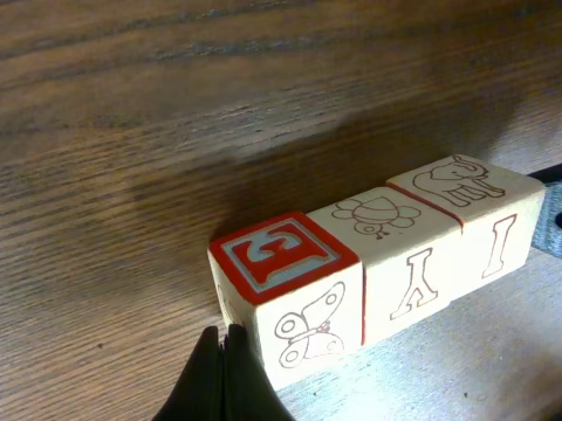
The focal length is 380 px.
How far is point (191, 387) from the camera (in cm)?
6.4
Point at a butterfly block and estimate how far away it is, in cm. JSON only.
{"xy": [287, 270], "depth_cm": 9.0}
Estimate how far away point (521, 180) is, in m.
0.111
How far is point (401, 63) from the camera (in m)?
0.109
